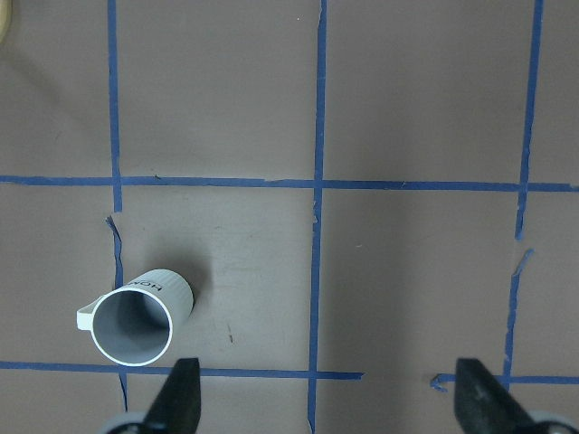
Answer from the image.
The camera is separated from the spot at pixel (39,193) by 20.1 inches.
The camera is separated from the spot at pixel (509,33) by 18.7 inches.
The camera is separated from the spot at pixel (421,111) by 19.2 inches.
The camera is separated from the spot at pixel (38,318) by 20.9 inches.
